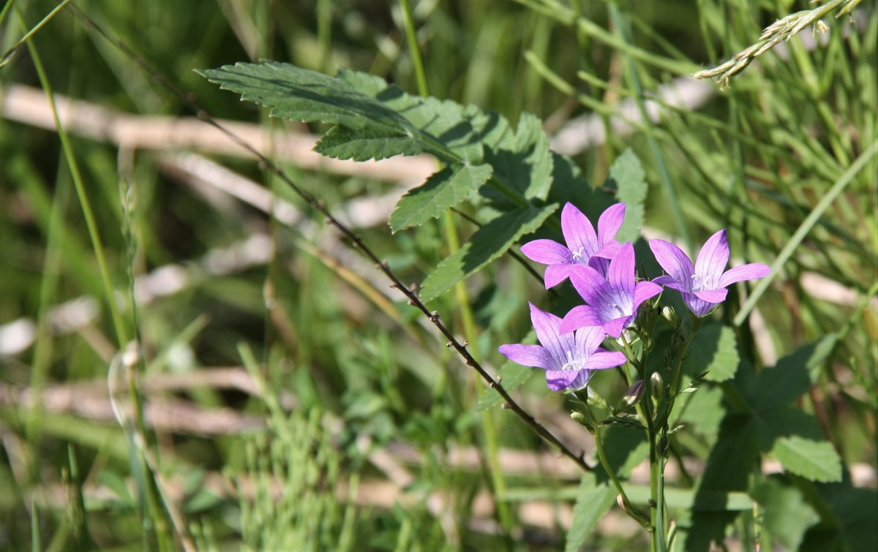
Prompt: How far are the small green leaflet located at [483, 248] and the flower petal located at [550, 334] from each other?
Response: around 3.4 cm

Prompt: What's the straight distance from the broad green leaf located at [306, 96] over to the flower stem located at [612, 473]?
Response: around 11.5 cm

Prompt: Work out how far the purple flower located at [563, 353] is from the green stem located at [82, 197].
Response: around 17.6 cm

Prompt: Where along the depth axis is the flower petal located at [550, 334], counting from the camera?
Response: around 28.2 cm

Prompt: Distance from camera: which is greater, the point at [590, 200] or the purple flower located at [563, 353]?
Response: the point at [590, 200]

